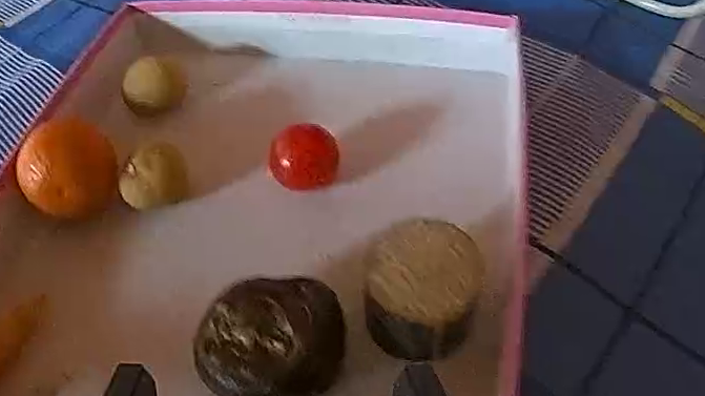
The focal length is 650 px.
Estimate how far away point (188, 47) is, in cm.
30.7
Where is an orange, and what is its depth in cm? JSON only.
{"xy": [67, 163], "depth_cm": 22.7}
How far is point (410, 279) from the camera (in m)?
0.179
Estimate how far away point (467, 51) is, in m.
0.264
